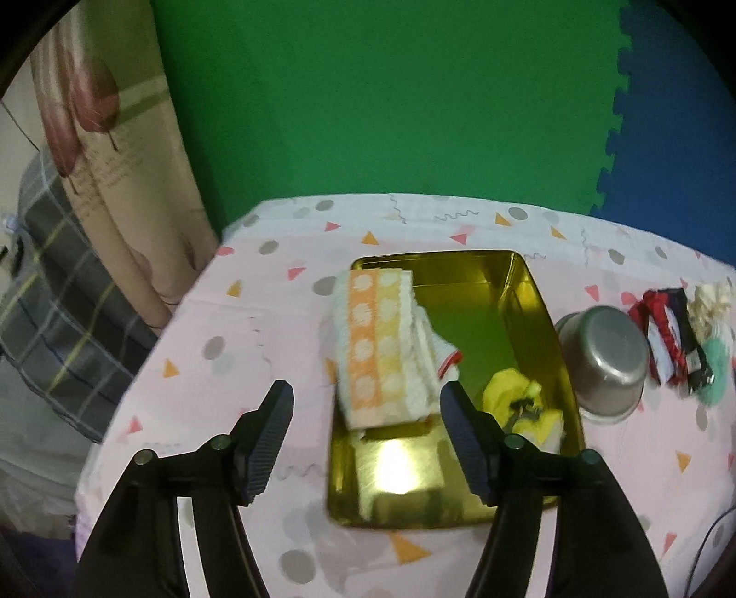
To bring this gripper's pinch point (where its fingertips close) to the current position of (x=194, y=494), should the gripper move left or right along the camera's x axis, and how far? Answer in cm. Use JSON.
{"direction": "left", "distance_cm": 4.3}

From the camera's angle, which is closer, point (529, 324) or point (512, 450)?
point (512, 450)

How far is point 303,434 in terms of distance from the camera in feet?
0.728

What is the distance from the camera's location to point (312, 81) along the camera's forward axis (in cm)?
32.4

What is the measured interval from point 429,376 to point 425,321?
0.045 meters

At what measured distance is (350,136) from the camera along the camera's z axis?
0.388 m

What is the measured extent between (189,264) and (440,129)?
1.589 feet

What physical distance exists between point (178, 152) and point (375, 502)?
58.9cm

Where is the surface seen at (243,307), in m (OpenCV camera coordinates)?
(-0.152, -0.007, 0.329)

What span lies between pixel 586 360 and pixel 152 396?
0.454m

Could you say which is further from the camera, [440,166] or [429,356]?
[440,166]

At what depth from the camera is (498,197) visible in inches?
15.49

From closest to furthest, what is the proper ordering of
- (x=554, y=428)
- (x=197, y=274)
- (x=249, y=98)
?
(x=554, y=428) < (x=249, y=98) < (x=197, y=274)

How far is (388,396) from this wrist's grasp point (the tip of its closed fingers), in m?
0.059

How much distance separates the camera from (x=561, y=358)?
6.99 inches

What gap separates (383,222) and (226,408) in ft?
1.036

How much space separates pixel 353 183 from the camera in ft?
1.475

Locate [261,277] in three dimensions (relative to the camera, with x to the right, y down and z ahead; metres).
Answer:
(-0.139, -0.047, 0.358)

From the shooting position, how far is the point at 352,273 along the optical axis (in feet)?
0.740

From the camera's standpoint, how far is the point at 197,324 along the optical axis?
1.058 ft

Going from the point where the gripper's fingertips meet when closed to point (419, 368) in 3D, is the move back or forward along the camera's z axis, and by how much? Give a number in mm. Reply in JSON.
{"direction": "forward", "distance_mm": 57}

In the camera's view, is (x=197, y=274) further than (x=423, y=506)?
Yes

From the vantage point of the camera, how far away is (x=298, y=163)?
17.45 inches

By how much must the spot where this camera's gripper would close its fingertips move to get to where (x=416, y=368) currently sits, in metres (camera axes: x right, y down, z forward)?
(0.034, 0.003, 0.056)

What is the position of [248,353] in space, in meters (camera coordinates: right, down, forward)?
(-0.126, 0.043, 0.282)

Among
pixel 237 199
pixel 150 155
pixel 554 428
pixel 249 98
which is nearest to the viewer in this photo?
pixel 554 428

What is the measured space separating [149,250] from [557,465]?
50.3 cm
